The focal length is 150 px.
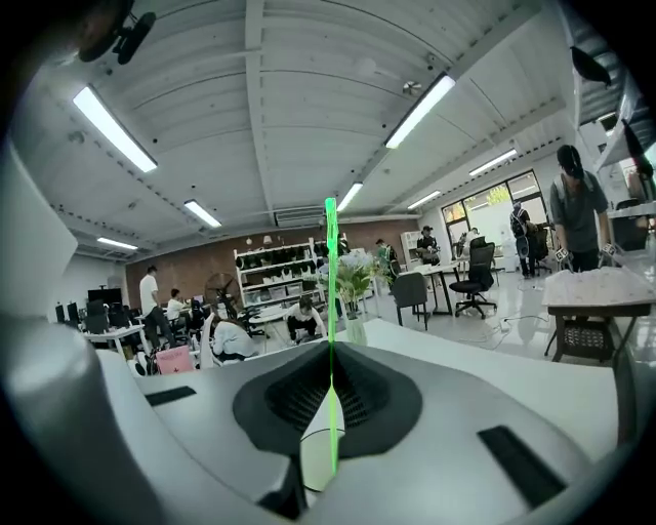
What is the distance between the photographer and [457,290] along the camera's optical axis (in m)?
2.102

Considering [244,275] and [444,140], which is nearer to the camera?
[444,140]

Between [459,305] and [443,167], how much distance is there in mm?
3656

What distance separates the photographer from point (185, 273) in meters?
4.223

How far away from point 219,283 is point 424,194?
7.043 m

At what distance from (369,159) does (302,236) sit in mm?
3099

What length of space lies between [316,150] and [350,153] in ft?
2.307

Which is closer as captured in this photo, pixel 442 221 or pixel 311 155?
pixel 311 155

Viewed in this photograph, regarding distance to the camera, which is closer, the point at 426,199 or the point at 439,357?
the point at 439,357

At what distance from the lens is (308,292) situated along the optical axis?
14.980 feet

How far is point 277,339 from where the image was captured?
2985 mm

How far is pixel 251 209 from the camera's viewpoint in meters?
4.109

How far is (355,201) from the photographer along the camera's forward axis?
5001 millimetres

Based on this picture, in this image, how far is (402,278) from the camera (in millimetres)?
1946

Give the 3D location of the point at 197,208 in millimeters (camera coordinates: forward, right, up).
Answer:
(2482, -2633, 1155)

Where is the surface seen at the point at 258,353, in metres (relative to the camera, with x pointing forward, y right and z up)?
(2.496, -1.265, -1.612)

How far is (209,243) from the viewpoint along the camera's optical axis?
458.3 cm
